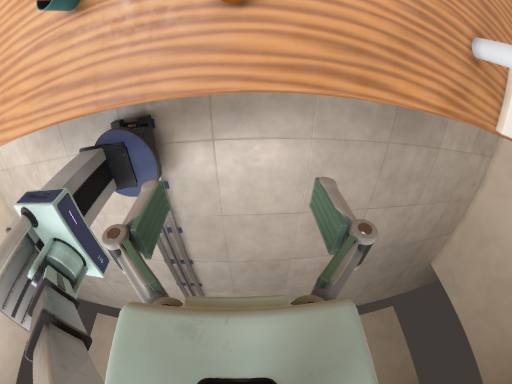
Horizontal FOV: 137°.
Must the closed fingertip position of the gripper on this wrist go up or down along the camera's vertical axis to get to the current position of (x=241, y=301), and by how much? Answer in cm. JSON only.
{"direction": "down", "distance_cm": 3.2}

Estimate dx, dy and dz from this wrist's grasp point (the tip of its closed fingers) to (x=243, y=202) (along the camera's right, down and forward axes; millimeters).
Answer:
(-78, 74, 1392)

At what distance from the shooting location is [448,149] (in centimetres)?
131.1

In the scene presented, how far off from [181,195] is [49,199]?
3.434 ft

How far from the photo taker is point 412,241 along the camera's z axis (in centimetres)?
201.4

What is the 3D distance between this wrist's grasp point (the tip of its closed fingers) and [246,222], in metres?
1.529

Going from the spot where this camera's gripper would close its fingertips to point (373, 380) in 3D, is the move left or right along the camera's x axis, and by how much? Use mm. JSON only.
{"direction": "right", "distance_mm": 40}

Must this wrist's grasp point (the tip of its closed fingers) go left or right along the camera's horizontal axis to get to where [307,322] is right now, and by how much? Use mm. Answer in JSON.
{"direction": "right", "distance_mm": 25}

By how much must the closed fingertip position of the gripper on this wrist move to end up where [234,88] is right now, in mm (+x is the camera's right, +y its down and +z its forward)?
(-31, -202, 245)

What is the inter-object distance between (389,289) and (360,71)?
3.592 metres

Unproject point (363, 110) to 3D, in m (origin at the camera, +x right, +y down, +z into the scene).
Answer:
(0.670, -0.508, 1.152)

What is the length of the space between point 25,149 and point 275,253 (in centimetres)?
256.3

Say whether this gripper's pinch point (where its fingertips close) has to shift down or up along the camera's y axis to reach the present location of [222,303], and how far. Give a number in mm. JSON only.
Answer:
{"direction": "down", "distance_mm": 32}

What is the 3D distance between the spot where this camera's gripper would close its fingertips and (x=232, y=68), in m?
0.323

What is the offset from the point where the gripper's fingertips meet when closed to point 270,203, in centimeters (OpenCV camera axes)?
(11.6, 8.2, 140.9)

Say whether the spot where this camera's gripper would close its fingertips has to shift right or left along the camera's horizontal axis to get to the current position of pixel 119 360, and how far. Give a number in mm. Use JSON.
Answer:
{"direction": "left", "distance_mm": 24}

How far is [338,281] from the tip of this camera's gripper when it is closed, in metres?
0.081

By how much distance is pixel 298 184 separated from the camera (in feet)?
4.787

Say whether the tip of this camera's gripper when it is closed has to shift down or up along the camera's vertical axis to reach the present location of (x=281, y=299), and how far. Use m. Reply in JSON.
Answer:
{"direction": "down", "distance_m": 0.031}

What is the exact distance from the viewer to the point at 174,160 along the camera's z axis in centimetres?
130.1
